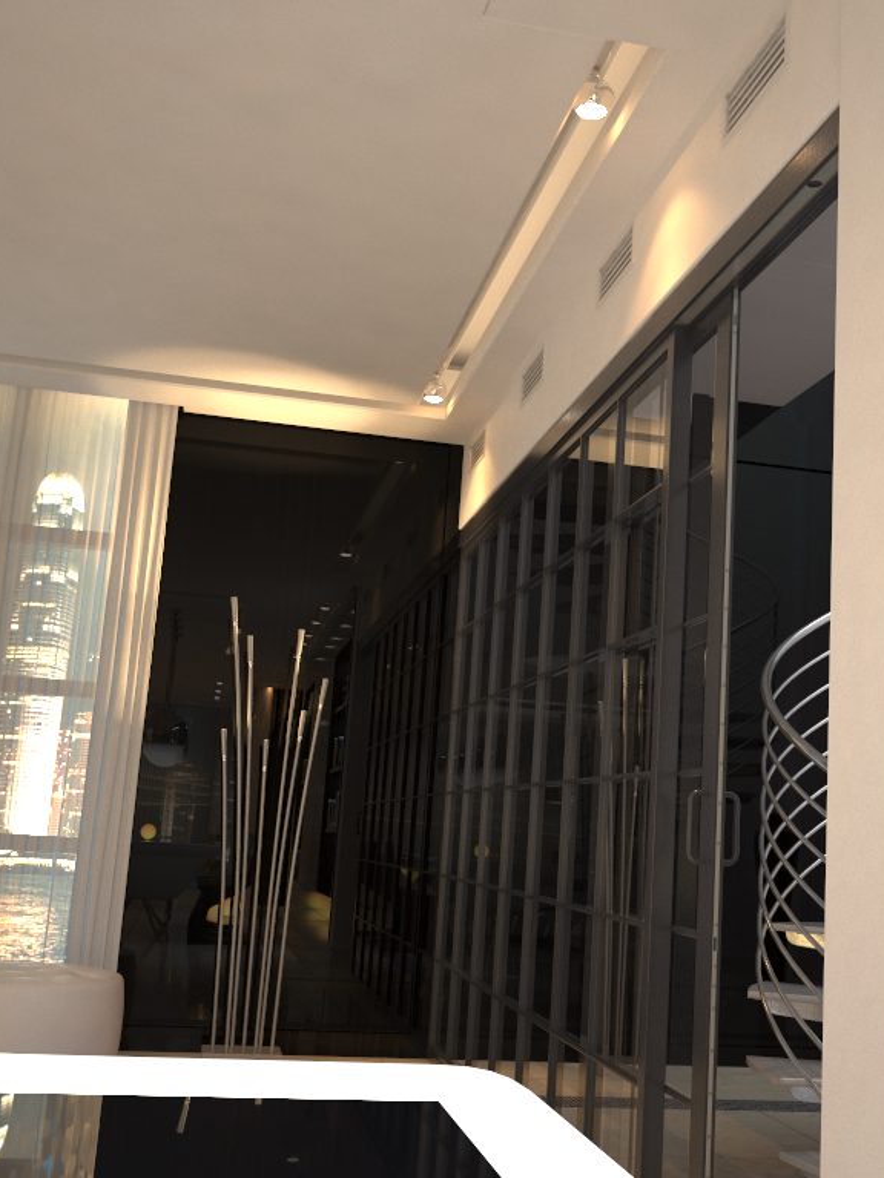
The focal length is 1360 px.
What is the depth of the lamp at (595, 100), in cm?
332.1
